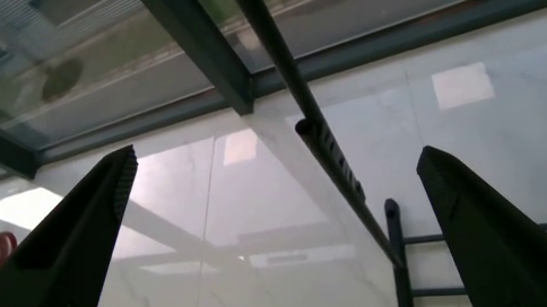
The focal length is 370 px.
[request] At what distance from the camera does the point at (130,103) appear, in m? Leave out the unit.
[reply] 1.64
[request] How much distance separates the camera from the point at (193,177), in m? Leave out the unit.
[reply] 1.42
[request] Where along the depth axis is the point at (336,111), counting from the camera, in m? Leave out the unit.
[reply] 1.30
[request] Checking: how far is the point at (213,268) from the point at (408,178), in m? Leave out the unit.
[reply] 0.67
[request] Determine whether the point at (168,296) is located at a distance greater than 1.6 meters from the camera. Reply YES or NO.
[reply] NO
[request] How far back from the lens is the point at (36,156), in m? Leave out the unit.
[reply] 1.90
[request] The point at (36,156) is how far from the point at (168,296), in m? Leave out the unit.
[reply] 1.26
